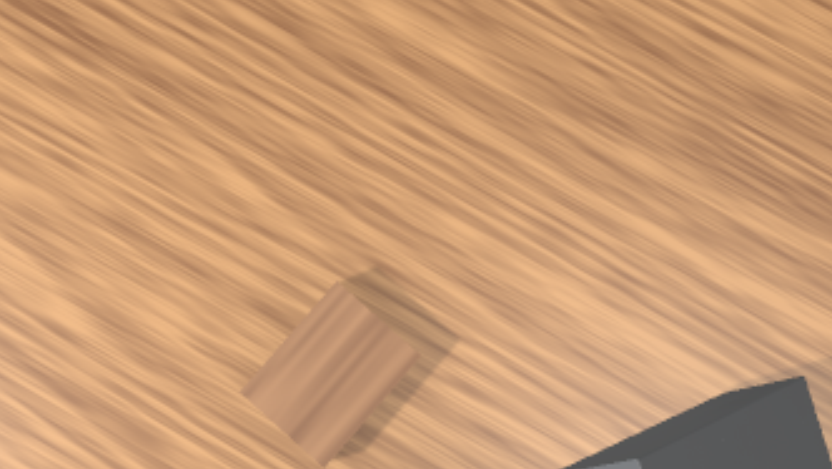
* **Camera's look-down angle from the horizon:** 86°
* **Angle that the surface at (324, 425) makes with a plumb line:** 90°
